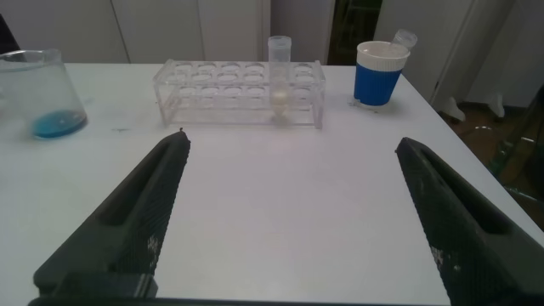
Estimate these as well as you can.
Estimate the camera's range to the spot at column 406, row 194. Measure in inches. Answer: Approx. 12.3 in.
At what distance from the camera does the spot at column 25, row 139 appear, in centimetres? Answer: Approx. 39.0 cm.
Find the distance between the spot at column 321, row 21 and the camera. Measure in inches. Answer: Approx. 44.3 in.
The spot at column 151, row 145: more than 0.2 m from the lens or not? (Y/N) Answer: Y.
